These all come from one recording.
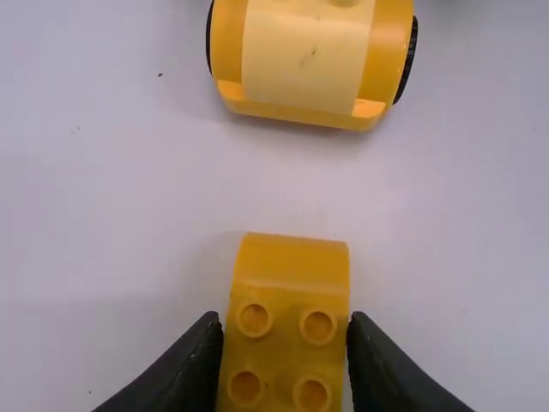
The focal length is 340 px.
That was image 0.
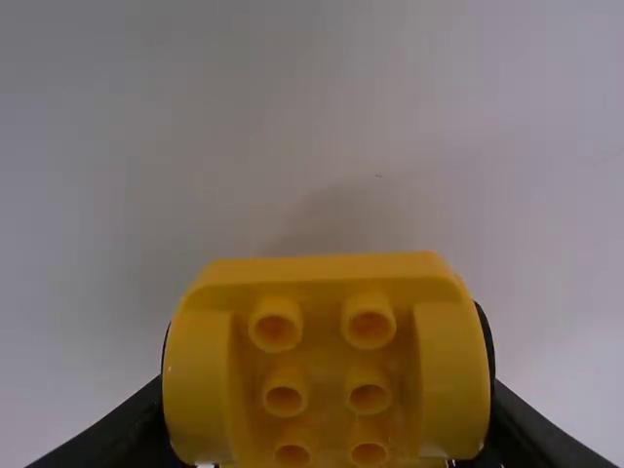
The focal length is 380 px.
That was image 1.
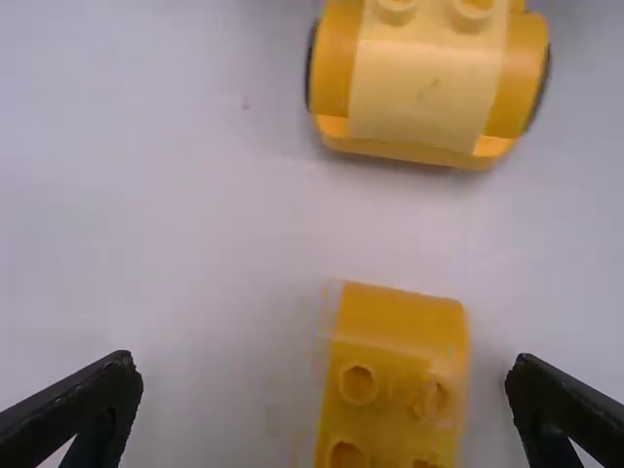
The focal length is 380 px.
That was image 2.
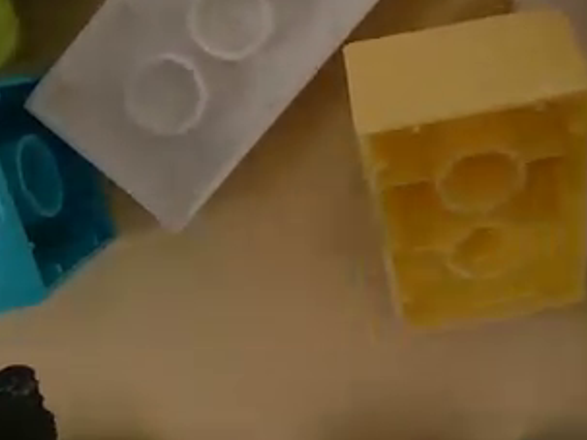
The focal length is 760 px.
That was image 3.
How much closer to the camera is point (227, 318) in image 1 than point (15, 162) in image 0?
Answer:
5.5 cm
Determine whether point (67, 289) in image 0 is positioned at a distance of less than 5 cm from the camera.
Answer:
no
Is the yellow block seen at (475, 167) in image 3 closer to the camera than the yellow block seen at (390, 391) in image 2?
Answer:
no
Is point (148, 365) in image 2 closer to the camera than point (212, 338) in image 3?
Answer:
yes
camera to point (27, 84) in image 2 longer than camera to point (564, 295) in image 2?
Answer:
yes
